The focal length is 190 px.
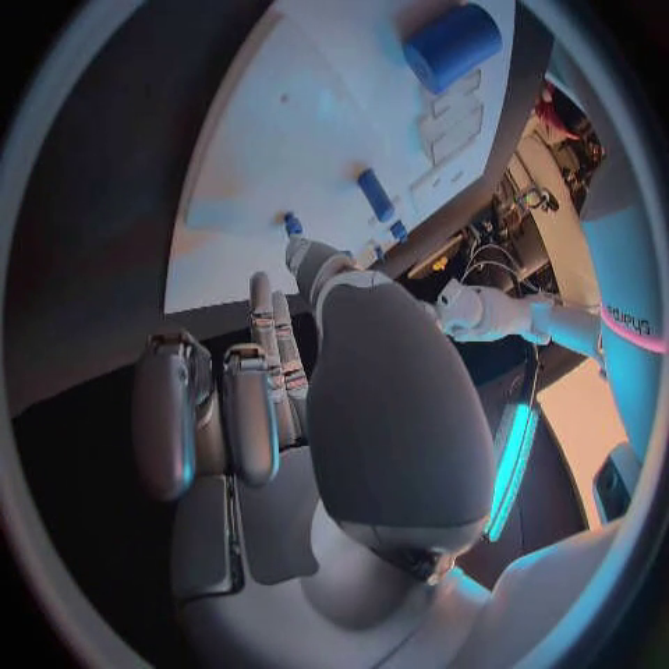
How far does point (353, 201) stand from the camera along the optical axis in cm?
18.6

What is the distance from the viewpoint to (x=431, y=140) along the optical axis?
126 mm

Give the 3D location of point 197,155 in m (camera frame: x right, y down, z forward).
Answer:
(-0.073, -0.078, 0.069)

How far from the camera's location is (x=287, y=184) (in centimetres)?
12.4

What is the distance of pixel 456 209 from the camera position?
370mm

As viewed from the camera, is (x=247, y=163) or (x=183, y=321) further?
(x=183, y=321)

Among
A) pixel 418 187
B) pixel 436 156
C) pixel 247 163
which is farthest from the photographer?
pixel 418 187

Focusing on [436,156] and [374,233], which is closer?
[436,156]

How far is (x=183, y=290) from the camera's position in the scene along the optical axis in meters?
0.15

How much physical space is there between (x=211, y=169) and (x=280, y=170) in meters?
0.05

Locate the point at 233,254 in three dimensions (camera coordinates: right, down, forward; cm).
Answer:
(-9.0, -5.9, 15.5)

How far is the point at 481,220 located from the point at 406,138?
0.73 metres

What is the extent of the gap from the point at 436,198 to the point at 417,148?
156 millimetres

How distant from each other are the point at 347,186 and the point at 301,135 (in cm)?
7.4

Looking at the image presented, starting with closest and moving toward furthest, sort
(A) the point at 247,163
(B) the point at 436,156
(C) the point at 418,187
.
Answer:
1. (A) the point at 247,163
2. (B) the point at 436,156
3. (C) the point at 418,187

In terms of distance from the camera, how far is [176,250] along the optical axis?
0.11 meters

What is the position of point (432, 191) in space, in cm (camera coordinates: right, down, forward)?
(16.1, -17.8, 23.7)

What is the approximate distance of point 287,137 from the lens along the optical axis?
91 mm

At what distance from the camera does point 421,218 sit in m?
0.32

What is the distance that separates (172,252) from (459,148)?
1.066 feet

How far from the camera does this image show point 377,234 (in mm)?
288

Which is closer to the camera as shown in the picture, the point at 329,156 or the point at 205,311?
the point at 329,156

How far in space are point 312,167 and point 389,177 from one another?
103mm
